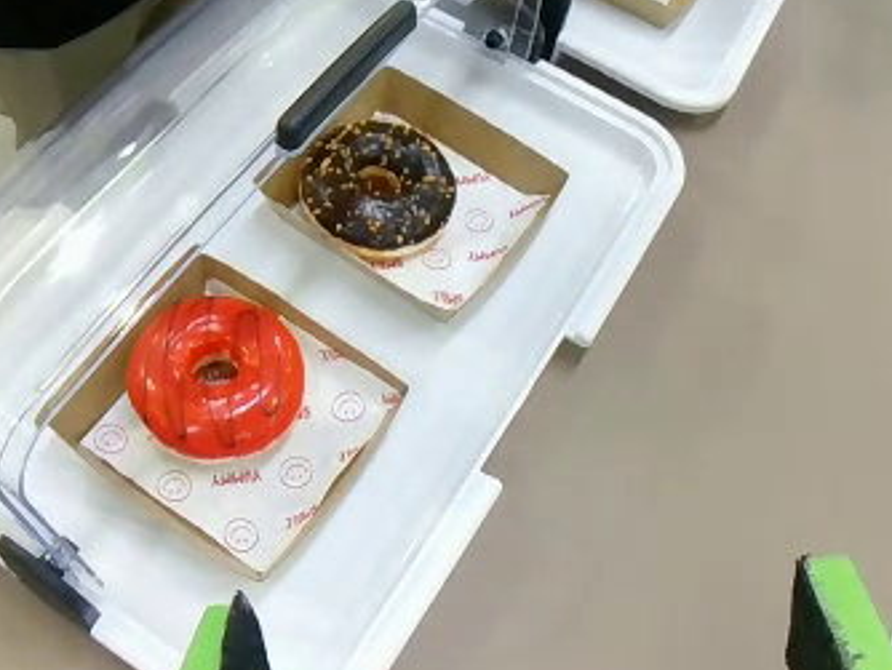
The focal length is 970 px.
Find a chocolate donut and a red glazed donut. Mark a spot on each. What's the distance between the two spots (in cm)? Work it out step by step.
Chocolate donut: at (375, 182), depth ≈ 56.8 cm
Red glazed donut: at (214, 364), depth ≈ 49.6 cm
Difference across the image ≈ 13.1 cm
Depth difference = 56.8 - 49.6 = 7.2 cm
Straight-line distance = sqrt(difference across the image^2 + depth difference^2) = sqrt(13.1^2 + 7.2^2) = 14.9 cm
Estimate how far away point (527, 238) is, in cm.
57.9
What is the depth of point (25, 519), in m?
0.335
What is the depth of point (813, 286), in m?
0.614
